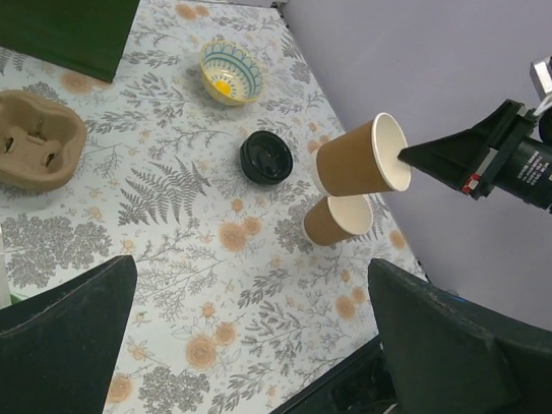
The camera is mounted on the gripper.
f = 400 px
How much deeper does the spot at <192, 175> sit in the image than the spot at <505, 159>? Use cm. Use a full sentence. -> The front-to-back separation from the spot at <505, 159> back to the spot at <192, 175> is 20.2 centimeters.
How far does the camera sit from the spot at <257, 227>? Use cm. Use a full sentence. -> The photo places the spot at <257, 227> at a depth of 62.1 centimeters.
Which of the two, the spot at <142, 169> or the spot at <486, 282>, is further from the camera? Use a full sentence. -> Of the spot at <142, 169> and the spot at <486, 282>, the one sitting further away is the spot at <486, 282>.
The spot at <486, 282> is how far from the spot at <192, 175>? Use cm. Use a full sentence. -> The spot at <192, 175> and the spot at <486, 282> are 58.2 centimeters apart.
